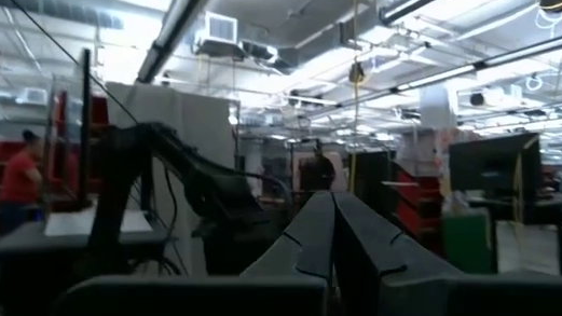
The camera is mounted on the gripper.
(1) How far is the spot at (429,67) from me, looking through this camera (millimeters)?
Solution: 4637 millimeters
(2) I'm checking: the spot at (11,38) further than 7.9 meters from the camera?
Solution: no
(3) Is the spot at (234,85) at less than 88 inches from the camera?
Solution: no
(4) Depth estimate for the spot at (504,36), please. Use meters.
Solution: 3.969 meters
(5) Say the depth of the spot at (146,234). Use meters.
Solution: 1.100 meters
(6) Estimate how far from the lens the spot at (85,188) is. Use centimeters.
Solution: 97.3 centimeters
